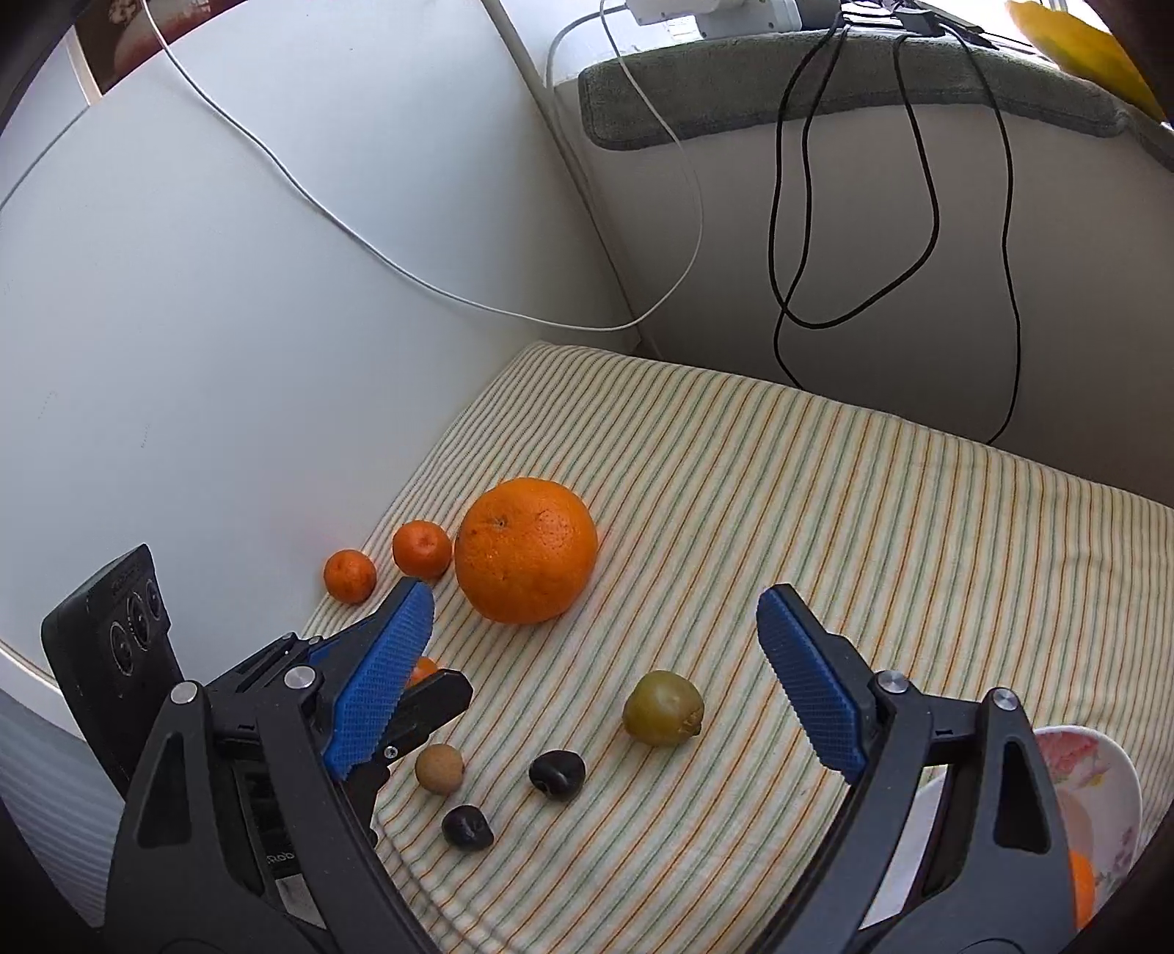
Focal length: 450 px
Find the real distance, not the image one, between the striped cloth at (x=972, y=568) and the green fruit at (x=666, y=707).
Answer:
15.4 centimetres
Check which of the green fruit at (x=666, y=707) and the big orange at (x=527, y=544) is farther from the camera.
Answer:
the big orange
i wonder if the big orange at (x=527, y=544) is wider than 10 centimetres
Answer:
no
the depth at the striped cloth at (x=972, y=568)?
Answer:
14.9 centimetres
